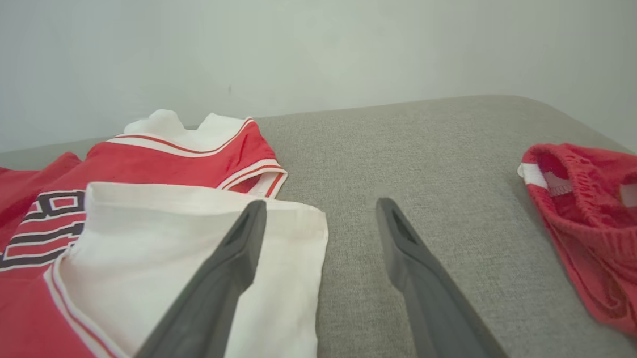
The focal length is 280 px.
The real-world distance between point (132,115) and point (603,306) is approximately 705 millimetres.
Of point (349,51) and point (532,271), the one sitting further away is point (349,51).
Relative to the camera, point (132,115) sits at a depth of 572 millimetres.
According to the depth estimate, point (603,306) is 121 millimetres from the camera.
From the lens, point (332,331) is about 132 millimetres away.
